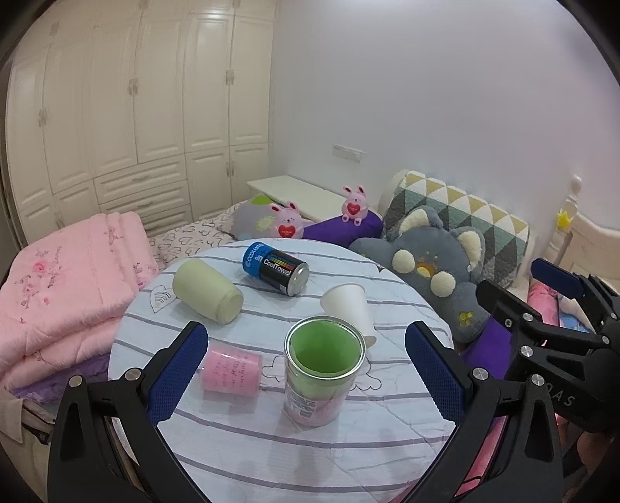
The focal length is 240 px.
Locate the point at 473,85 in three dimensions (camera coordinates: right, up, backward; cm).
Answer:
(76.5, 76.8, -66.8)

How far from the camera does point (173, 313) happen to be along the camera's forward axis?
0.348 m

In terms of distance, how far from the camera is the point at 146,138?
1317 mm

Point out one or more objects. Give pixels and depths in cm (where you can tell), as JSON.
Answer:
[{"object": "cream cup", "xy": [207, 290], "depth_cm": 32.8}, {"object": "grey plush toy", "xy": [438, 271], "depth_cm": 76.1}, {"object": "blue-black can", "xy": [275, 267], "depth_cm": 39.6}, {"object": "pink cup", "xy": [233, 372], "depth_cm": 23.3}, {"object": "white paper cup", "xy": [349, 310], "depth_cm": 31.7}, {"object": "folded pink quilt", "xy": [66, 279]}]

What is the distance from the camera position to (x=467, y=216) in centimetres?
80.1

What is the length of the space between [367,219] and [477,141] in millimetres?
667

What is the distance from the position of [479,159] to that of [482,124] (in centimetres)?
17.4

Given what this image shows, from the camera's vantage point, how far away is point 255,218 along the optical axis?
1277 mm

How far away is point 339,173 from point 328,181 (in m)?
0.120

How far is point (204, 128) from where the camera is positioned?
158.6 cm

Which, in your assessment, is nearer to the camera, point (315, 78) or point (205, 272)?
point (205, 272)

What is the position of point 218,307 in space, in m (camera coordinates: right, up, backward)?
(-0.123, -0.075, -0.319)

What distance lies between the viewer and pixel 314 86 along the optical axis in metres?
1.382

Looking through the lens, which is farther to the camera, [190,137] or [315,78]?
[190,137]

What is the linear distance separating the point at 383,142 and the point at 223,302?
48.99 inches

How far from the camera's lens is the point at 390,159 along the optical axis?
46.99 inches

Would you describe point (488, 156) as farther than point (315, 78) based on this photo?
No

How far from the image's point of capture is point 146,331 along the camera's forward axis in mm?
308
